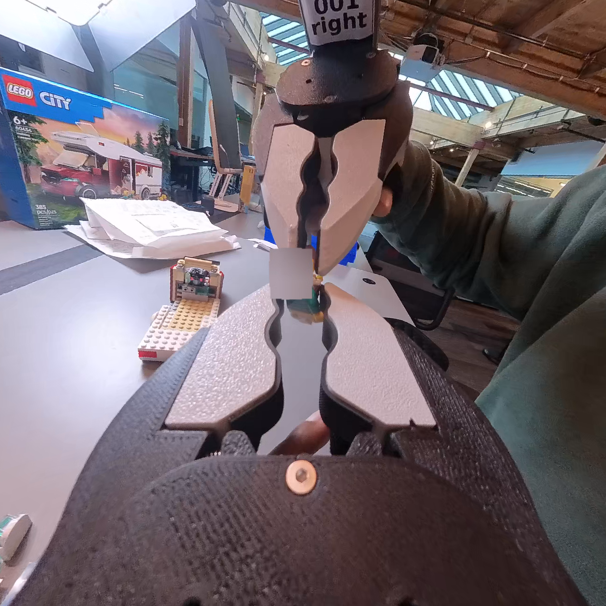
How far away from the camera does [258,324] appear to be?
96 mm

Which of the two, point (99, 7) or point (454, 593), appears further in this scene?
point (99, 7)

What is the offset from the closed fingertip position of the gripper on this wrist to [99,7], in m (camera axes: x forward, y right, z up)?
(0.315, -0.367, 0.525)

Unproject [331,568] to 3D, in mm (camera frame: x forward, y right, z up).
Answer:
(39, 4, -41)

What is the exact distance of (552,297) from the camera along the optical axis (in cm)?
25.2

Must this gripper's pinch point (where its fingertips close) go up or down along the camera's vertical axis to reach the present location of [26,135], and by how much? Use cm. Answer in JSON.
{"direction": "up", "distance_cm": 24.7}

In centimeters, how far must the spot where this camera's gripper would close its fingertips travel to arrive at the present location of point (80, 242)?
49.7

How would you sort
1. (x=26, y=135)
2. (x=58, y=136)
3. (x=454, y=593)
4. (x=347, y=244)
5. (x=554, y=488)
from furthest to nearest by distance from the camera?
(x=58, y=136)
(x=26, y=135)
(x=554, y=488)
(x=347, y=244)
(x=454, y=593)

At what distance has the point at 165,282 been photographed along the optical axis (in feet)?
1.302

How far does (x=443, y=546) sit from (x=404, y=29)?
5.604 m

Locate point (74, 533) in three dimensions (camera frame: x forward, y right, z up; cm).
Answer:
(4.5, -4.1, -4.1)

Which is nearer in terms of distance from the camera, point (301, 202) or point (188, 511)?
point (188, 511)

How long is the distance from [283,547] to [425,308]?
1.420m

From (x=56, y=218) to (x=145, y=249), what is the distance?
206 mm

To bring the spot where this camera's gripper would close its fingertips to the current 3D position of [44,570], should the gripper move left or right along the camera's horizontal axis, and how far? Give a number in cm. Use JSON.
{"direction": "left", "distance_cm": 4.2}

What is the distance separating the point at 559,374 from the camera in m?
0.215

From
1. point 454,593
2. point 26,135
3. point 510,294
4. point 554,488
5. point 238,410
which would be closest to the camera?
point 454,593

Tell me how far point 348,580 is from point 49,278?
458 millimetres

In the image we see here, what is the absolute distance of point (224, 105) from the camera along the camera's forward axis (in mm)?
999

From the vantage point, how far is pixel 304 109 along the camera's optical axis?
15.2cm

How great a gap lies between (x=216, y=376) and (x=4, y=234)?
0.572 metres

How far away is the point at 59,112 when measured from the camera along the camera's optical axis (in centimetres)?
40.8

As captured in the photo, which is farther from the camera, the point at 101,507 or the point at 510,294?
the point at 510,294

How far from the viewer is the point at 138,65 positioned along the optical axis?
14.354 feet

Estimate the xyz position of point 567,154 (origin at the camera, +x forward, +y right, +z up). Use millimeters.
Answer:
(4890, 5090, 2850)

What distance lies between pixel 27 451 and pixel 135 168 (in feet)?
1.811

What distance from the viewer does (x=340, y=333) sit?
0.092 m
